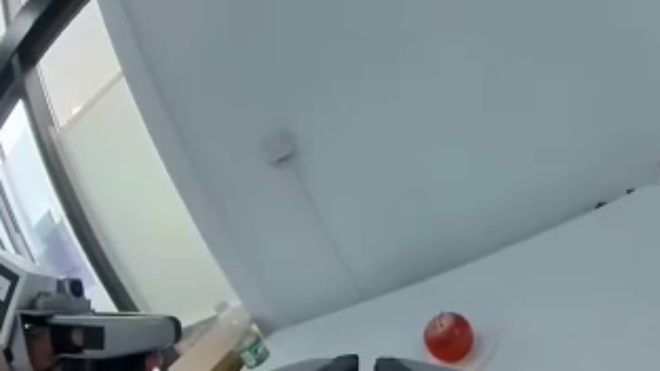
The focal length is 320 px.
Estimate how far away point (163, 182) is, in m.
1.198
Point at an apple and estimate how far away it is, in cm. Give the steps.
Pixel: (448, 336)
Opposite edges: (422, 338), (475, 338)
Apparent span = 475 - 422 = 53 px
Actual span ≈ 8.1 cm
Distance from the camera = focal length × actual span / apparent span = 320 × 8.1 / 53 = 48.9 cm
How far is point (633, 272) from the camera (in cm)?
43.6
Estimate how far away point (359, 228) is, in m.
0.894
